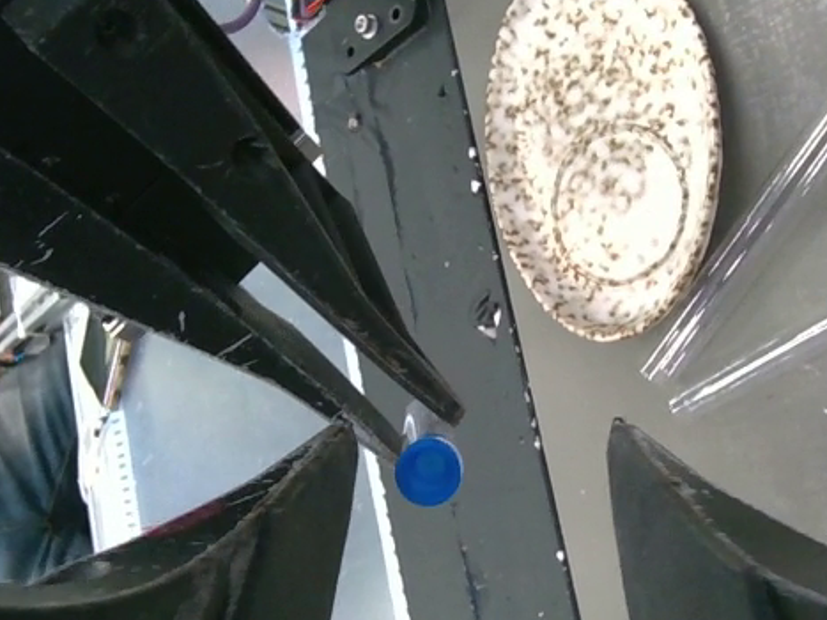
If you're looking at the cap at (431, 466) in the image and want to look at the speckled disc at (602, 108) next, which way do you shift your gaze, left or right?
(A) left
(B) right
(B) right

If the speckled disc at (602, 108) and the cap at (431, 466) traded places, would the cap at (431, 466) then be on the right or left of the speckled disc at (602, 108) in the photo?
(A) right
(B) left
(A) right

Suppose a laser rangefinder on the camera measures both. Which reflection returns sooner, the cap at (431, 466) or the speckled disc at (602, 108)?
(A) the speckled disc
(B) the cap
(B) the cap

